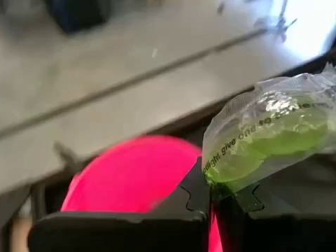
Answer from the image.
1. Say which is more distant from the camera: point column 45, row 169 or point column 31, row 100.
Point column 31, row 100.
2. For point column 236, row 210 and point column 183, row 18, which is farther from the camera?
Point column 183, row 18, by depth.
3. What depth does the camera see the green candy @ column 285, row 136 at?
0.06 meters, roughly.
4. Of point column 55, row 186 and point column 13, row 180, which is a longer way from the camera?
Point column 13, row 180 sits farther back.
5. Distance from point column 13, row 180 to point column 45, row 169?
Somewhere around 0.19 meters.
